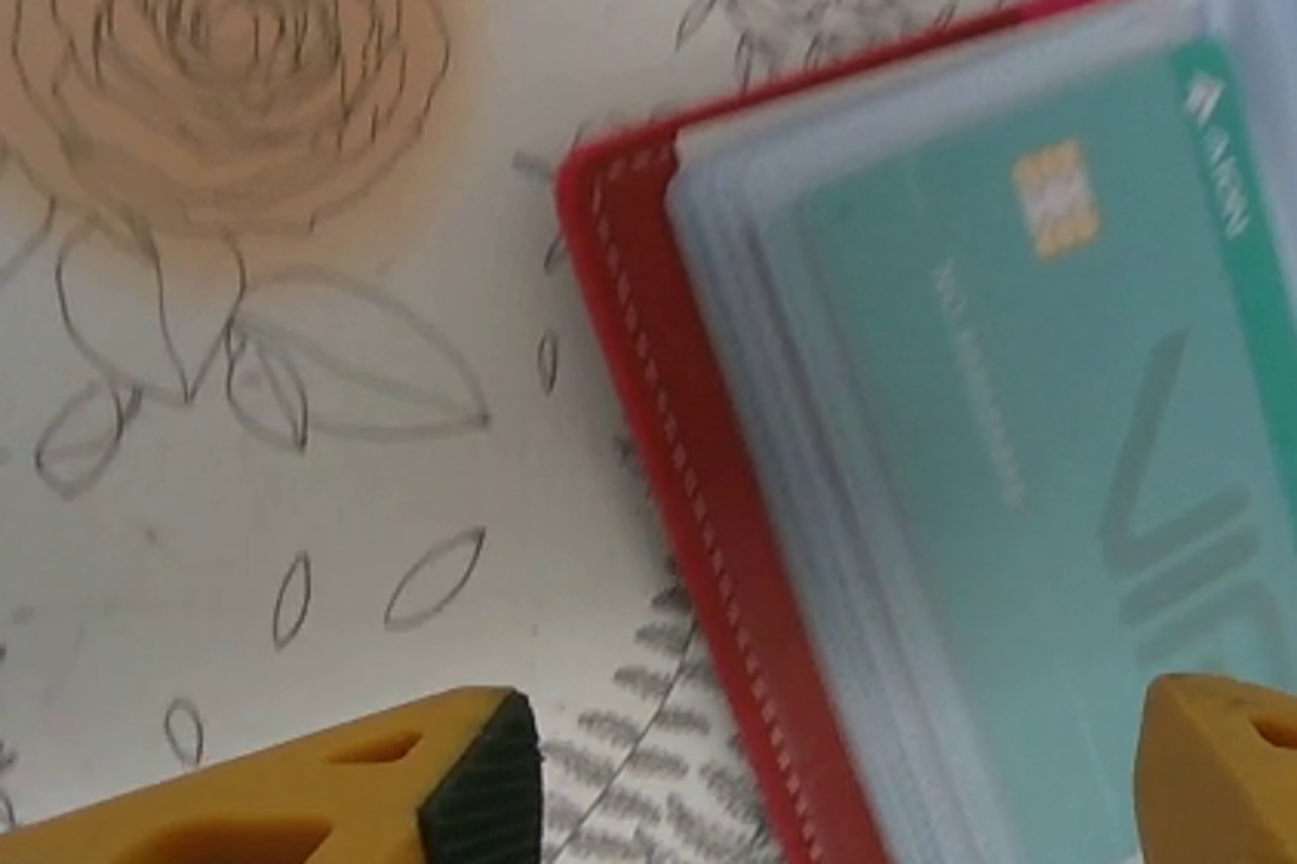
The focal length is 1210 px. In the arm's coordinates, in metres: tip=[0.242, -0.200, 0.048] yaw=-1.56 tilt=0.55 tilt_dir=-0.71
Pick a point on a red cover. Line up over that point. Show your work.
Red cover: pixel (616, 182)
Spot straight below the gripper: (712, 620)
Offset right in the picture ~ -0.010 m
Offset up in the picture ~ 0.045 m
Picture right, in the arm's axes = (cos(yaw), sin(yaw)) = (cos(-1.56), sin(-1.56)) = (0.011, -1.000)
Picture up, in the arm's axes = (-sin(yaw), cos(yaw)) = (1.000, 0.011)
Move = offset right * picture right + offset up * picture up = -0.010 * (0.011, -1.000) + 0.045 * (1.000, 0.011) = (0.045, 0.010) m
Goal = tip + move = (0.242, -0.200) + (0.045, 0.010) = (0.287, -0.190) m
Distance to move = sqrt(0.045**2 + 0.010**2) = 0.046 m
Lined up before moving (within 0.02 m)? 0.046 >= 0.02, so no
